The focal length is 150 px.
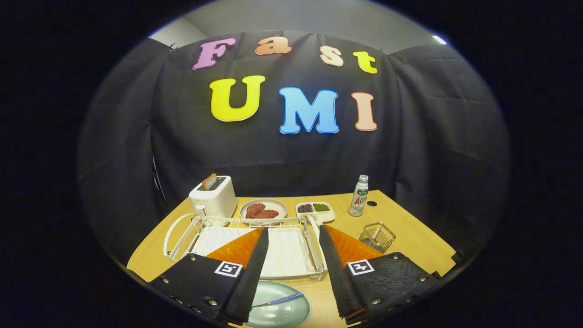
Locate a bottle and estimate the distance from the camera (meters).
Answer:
[359,196], 0.529 meters

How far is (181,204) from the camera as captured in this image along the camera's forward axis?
0.576 meters

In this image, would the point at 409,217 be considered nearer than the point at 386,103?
Yes

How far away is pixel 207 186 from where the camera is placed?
0.471 m

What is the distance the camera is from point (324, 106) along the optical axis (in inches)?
31.27

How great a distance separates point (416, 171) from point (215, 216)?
3.772 feet

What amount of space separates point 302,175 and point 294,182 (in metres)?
0.069

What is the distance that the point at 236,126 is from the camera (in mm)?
715

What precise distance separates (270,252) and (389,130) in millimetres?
1097

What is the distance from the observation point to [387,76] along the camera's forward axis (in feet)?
2.559

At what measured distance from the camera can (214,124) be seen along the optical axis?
0.681m

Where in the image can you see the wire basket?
(376, 236)

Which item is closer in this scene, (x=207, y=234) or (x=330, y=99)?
(x=207, y=234)

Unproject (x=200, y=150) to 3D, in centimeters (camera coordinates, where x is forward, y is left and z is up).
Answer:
(69.1, 52.0, 12.1)

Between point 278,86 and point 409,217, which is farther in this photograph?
point 278,86

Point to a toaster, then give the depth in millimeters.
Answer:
(212, 197), 425 millimeters

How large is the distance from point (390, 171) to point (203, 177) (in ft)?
4.052

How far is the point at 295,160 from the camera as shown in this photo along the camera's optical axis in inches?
32.69

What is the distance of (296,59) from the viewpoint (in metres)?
0.683

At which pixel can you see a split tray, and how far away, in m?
[315,211], 0.603 m

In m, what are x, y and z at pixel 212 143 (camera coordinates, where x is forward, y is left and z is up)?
(0.702, 0.444, 0.164)

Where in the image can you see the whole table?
[410,236]

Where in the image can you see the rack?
[285, 251]
